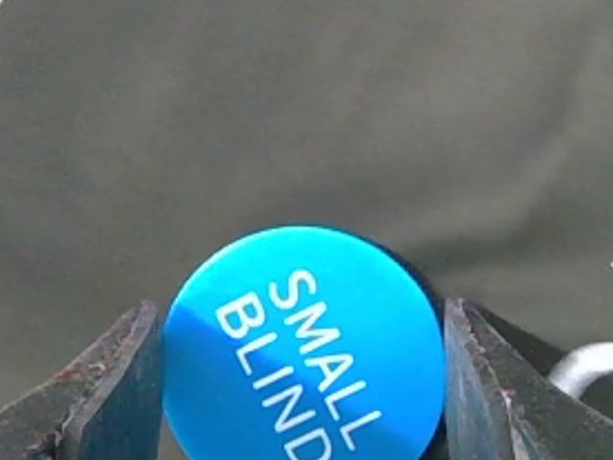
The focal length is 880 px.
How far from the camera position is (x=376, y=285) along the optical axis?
14.2cm

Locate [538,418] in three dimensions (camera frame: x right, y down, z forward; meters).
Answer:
(0.025, 0.021, 0.094)

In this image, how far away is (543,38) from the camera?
0.147 metres

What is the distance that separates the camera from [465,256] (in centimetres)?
15.1

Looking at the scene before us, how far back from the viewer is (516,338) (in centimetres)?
14.7

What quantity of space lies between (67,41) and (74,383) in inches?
3.97

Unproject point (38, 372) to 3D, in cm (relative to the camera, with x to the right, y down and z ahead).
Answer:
(-5.7, 3.0, 18.9)

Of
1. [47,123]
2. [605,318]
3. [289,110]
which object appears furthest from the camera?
[47,123]

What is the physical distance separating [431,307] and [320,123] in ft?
0.132

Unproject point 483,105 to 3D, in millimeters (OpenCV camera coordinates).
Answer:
(31, -22, 151)

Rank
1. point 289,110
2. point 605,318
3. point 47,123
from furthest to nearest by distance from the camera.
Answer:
point 47,123 > point 289,110 > point 605,318

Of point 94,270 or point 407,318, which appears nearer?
point 407,318

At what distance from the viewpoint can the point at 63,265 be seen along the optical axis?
0.187m

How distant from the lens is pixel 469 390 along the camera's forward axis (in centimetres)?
11.5

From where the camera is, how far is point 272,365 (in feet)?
0.473

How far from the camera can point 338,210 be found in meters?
0.161

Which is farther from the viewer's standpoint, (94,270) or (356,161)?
(94,270)

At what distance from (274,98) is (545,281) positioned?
6.1 centimetres

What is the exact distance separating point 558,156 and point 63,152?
10.4 cm

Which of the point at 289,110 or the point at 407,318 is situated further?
the point at 289,110

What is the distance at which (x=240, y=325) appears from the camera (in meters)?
0.145

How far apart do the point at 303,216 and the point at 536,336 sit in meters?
0.048

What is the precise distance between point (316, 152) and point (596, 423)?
84 millimetres
